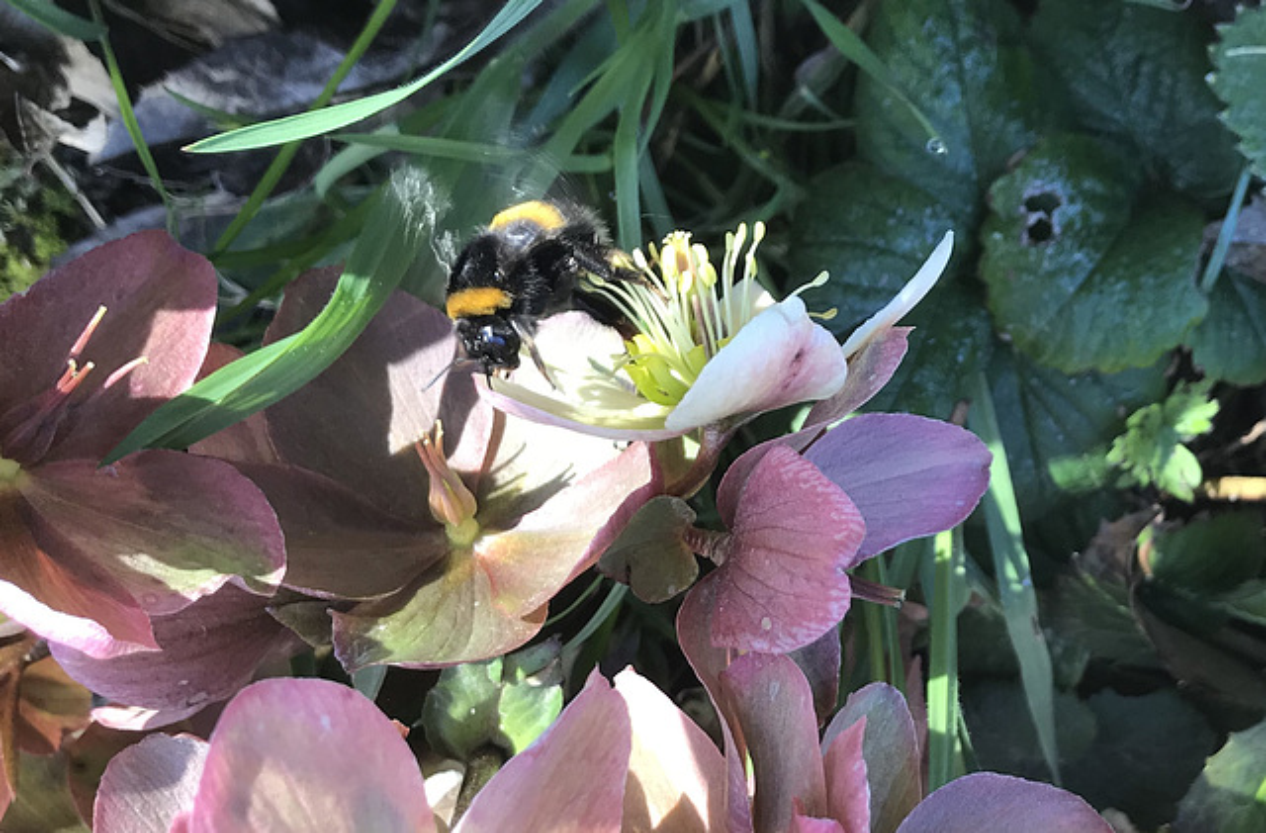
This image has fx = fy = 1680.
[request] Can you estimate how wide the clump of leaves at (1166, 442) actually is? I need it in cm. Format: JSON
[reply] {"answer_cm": 2}
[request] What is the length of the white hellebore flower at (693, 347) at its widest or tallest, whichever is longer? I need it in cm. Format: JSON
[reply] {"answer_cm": 6}
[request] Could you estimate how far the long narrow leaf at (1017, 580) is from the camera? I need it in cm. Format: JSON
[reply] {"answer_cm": 22}
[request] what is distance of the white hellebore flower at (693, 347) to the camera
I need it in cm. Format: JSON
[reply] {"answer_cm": 20}
